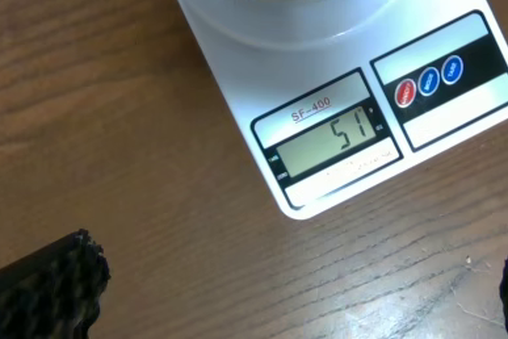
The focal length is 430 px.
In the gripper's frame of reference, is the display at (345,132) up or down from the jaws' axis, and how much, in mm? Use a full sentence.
The up/down move of the end effector in its own frame that lines it up with the display at (345,132) is 39 mm down.

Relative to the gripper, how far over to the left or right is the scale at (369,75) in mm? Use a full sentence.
The left/right displacement of the scale at (369,75) relative to the tool tip is 34 mm to the right.

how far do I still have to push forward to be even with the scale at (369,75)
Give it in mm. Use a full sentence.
Moving straight along its axis, the tool tip reaches the level of the scale at (369,75) after 146 mm.

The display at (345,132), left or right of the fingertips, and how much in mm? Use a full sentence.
Laterally, the display at (345,132) lies away from the gripper tips by 21 mm to the right.

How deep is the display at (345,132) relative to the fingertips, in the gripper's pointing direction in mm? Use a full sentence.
Ignoring sideways offset, the display at (345,132) is ahead of the fingertips along the gripper's pointing direction by 134 mm.

